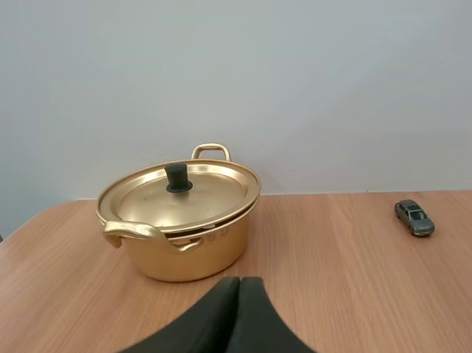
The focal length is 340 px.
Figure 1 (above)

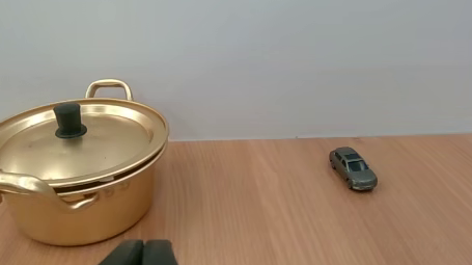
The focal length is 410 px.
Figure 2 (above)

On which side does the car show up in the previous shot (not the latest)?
Right
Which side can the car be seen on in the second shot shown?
Right
